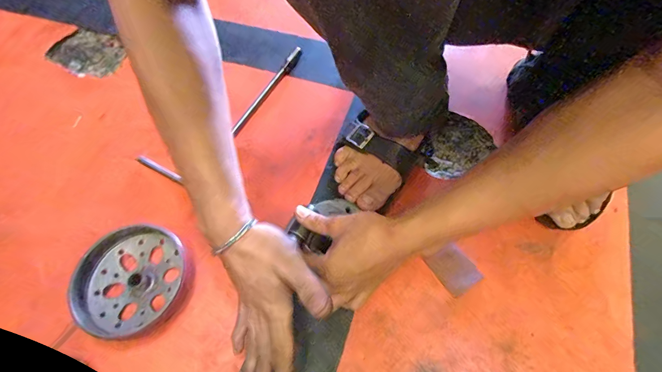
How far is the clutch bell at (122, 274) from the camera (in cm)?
42.1
